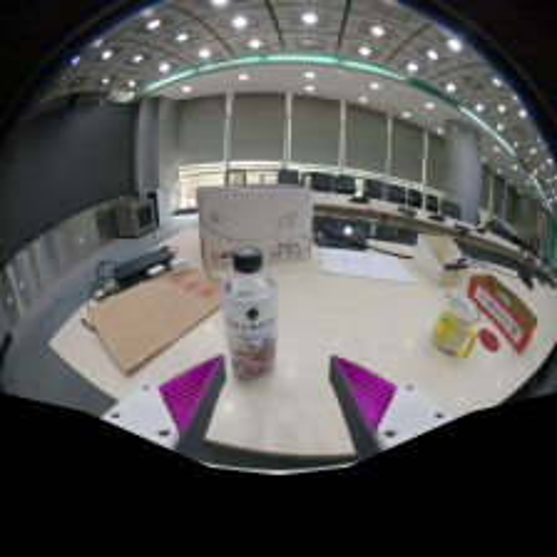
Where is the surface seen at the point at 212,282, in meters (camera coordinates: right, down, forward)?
(-0.169, 0.012, 0.529)

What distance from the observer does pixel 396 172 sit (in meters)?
4.799

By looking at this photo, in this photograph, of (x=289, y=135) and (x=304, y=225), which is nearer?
(x=304, y=225)

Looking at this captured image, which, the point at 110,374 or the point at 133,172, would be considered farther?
the point at 133,172

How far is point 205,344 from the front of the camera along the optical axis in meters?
0.348

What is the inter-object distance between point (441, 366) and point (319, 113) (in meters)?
5.674

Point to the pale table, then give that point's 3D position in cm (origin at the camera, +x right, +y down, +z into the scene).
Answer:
[299, 349], at (3.3, 12.1, 35.0)

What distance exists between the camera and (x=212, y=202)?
1.635 feet

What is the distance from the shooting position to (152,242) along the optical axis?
3.097 metres

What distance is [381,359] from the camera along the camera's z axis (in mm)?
326

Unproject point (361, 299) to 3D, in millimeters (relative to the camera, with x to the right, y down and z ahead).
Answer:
(195, 53, 491)

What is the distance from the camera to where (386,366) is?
31.0cm

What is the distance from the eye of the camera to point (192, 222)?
417.6cm

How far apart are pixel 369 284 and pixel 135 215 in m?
3.773

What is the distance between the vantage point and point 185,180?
15.043 feet

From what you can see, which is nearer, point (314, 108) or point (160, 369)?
point (160, 369)

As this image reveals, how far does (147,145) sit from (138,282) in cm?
447.0

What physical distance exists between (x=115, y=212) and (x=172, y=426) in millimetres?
4347
